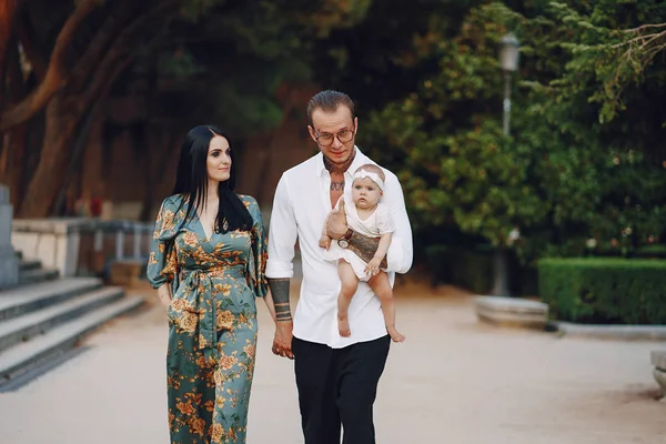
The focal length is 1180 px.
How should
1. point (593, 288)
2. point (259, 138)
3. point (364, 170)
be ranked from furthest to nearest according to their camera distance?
point (259, 138)
point (593, 288)
point (364, 170)

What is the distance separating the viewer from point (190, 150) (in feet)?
19.7

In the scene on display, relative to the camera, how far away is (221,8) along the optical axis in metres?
22.6

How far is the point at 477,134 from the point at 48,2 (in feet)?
26.9

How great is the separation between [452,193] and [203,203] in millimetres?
16106

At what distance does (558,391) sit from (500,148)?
35.6 feet

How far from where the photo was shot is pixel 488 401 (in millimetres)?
9773

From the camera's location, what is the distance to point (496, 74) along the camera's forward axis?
2225cm

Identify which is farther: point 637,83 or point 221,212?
point 637,83

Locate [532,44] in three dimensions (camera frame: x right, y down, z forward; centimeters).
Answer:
(215, -191, 1269)

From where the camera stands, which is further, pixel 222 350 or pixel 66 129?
pixel 66 129

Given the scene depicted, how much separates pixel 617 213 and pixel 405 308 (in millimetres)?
4014

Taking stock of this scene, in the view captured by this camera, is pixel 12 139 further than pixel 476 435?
Yes

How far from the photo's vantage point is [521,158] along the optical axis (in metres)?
20.9

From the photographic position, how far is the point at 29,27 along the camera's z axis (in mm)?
20734

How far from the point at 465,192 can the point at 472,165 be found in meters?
0.50

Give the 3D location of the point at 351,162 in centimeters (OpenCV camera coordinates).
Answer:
(8, -27, 544)

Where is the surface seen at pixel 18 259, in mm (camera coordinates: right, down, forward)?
(-4442, 525, 16625)

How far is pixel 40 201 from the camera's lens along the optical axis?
22.0 metres

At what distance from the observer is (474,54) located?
22438 mm

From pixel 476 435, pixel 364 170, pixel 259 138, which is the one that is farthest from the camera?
pixel 259 138

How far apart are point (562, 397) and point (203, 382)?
492 centimetres

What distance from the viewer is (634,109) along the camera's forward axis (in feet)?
33.1
